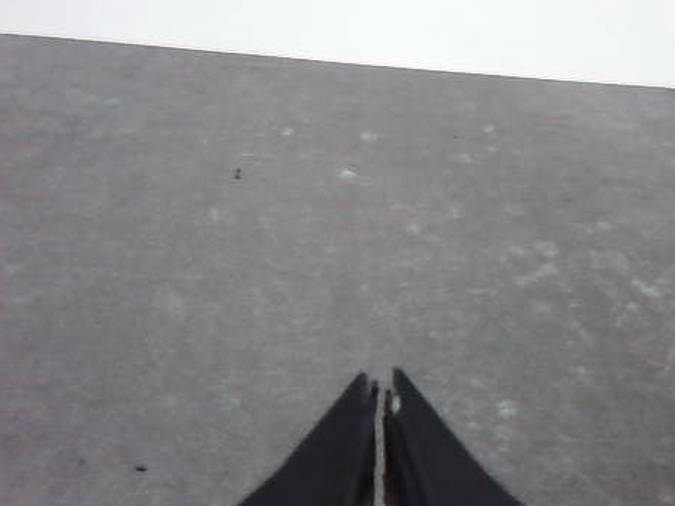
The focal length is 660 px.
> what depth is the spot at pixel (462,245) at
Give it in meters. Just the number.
0.411
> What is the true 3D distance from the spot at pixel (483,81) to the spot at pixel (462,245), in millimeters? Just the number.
343
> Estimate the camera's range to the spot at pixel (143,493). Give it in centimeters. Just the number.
24.9
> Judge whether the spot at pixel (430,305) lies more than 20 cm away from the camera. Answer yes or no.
Yes
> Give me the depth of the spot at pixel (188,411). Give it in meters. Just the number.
0.283
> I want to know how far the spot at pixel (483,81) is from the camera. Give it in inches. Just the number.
27.4
